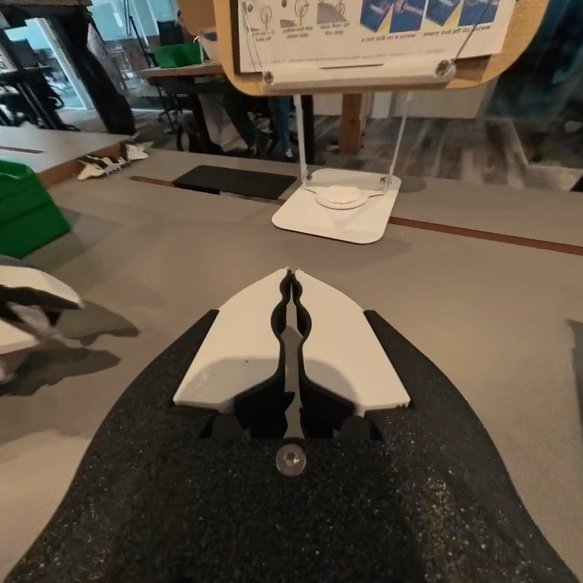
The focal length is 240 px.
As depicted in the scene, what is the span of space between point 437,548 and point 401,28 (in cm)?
39.2

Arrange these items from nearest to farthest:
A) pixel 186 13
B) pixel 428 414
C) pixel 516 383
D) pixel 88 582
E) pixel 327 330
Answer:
pixel 88 582 → pixel 428 414 → pixel 327 330 → pixel 516 383 → pixel 186 13

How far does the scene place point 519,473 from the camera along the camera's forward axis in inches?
6.17

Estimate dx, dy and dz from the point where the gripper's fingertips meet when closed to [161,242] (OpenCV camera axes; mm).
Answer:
(-195, -63, 224)

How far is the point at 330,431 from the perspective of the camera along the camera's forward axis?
18.0cm

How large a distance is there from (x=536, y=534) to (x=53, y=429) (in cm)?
28.6

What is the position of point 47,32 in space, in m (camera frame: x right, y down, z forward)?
(-4.228, -4.496, 4.239)

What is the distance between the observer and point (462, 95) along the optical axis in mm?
2722

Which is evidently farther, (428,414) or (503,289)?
(503,289)

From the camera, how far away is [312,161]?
2.030 meters

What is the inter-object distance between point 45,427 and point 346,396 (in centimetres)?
26.3

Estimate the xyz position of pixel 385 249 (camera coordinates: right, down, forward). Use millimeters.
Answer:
(124, -55, 320)

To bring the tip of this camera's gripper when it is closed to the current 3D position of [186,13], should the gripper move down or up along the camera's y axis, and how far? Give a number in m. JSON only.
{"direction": "up", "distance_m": 1.639}

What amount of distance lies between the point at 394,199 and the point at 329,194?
0.346 ft

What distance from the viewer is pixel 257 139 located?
7.017ft

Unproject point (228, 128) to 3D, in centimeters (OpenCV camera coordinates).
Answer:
(-82.7, -214.4, 322.4)

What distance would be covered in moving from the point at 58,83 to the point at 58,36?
3.820 m

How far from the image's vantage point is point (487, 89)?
8.507 feet

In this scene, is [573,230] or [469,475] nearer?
[469,475]

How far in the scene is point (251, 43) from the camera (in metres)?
0.298

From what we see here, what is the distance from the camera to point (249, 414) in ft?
0.222

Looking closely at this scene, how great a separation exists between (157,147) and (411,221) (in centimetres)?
353.2

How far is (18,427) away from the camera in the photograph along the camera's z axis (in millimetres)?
198

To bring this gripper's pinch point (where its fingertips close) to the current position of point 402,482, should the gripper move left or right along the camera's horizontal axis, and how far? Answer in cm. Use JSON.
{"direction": "right", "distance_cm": 2.0}

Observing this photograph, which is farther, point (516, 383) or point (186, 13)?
point (186, 13)

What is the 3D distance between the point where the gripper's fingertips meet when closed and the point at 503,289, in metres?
0.256

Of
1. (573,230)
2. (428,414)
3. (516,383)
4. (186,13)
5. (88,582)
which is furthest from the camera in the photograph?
(186,13)
